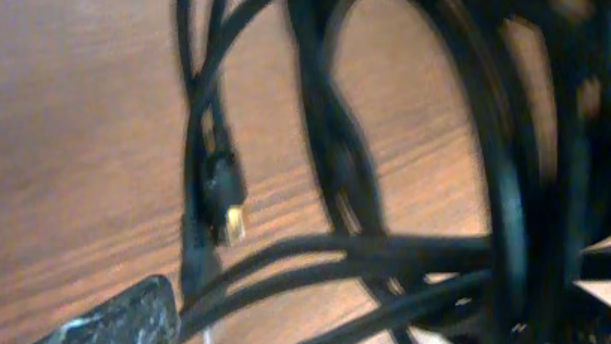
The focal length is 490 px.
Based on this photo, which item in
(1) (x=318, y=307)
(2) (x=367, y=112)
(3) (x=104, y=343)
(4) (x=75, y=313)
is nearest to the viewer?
(3) (x=104, y=343)

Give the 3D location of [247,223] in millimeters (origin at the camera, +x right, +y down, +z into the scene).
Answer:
(-36, 33, 325)

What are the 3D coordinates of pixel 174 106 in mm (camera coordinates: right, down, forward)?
(-91, -47, 358)

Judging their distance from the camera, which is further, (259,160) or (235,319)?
(259,160)

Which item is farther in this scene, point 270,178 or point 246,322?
point 270,178

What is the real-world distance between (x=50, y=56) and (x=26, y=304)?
17.3 centimetres

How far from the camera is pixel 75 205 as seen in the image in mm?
310

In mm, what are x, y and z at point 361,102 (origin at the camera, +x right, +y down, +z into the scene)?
(47, -58, 396)

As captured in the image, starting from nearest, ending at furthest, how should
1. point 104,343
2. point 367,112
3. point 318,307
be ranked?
1. point 104,343
2. point 318,307
3. point 367,112

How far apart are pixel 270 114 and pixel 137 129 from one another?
92 millimetres

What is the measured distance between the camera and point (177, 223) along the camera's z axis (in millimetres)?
316

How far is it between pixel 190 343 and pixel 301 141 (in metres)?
0.153

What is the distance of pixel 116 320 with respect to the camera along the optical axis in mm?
80

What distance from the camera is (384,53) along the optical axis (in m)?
0.432

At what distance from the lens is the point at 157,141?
13.46 inches

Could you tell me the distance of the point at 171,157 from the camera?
338 mm

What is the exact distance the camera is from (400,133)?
0.389 m

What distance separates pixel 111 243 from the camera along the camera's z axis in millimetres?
303

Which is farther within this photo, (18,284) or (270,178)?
(270,178)

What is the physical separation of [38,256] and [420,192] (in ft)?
0.803

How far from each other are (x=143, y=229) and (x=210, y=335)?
0.248 ft

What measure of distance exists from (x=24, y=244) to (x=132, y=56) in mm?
151

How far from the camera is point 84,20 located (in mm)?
381
